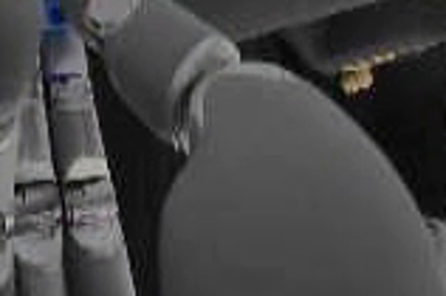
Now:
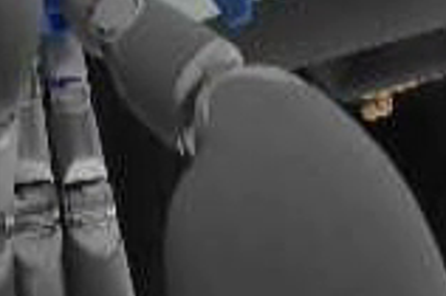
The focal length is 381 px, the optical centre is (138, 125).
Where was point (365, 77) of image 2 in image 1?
[343, 45]
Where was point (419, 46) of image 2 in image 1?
[395, 16]
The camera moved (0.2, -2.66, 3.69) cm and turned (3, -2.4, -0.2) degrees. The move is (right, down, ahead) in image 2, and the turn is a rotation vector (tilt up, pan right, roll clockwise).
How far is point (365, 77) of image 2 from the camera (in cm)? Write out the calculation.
Match in image 1: (343, 45)
Lens distortion: too large to triangulate
Depth by eye ≈ 108.6 cm
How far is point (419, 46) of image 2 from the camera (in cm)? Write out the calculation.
Match in image 1: (395, 16)
Lens distortion: too large to triangulate
Depth by eye ≈ 99.1 cm
